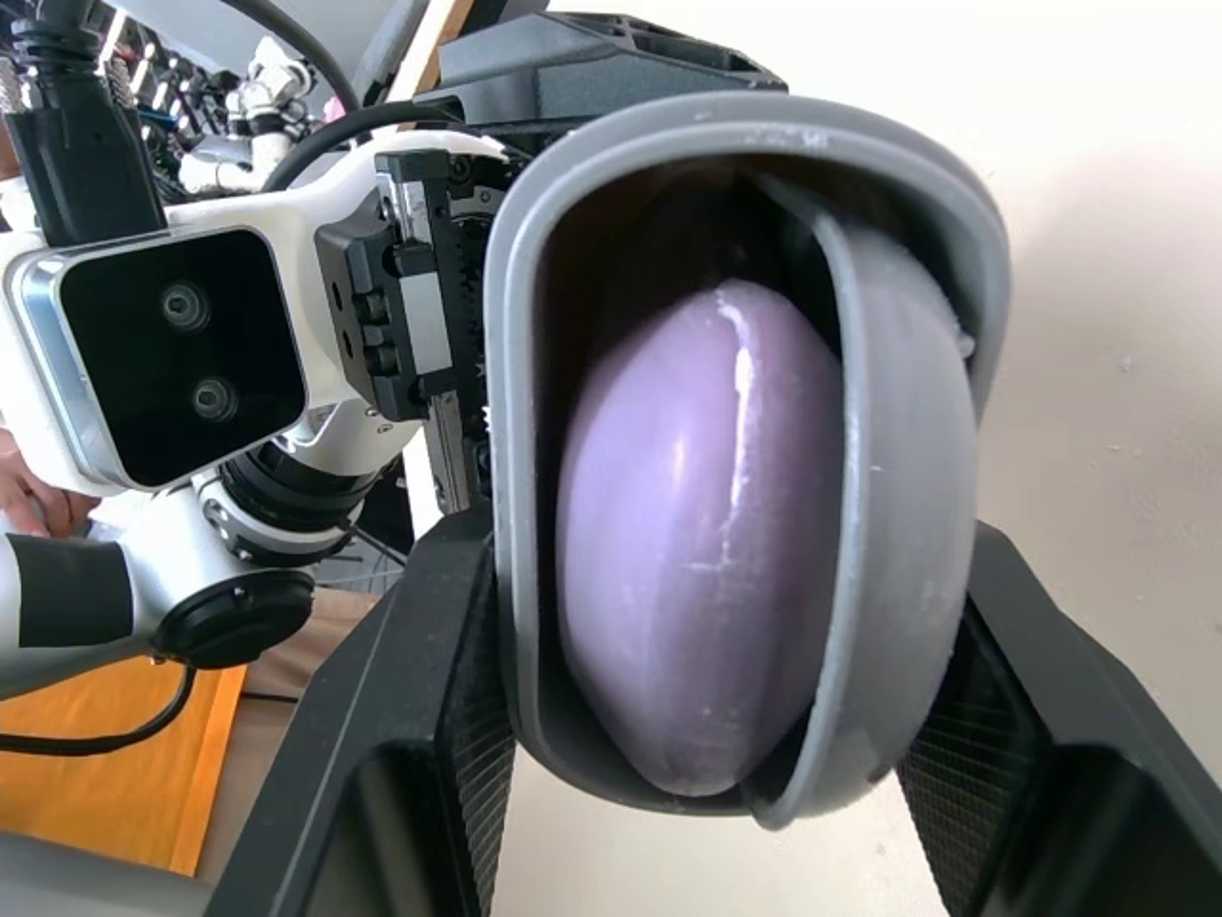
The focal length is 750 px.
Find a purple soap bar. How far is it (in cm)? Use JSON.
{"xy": [697, 526], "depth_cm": 5.5}
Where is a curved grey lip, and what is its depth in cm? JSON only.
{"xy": [676, 128], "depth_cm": 5.6}
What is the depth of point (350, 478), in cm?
27.9
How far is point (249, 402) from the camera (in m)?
0.139
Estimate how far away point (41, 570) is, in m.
0.301
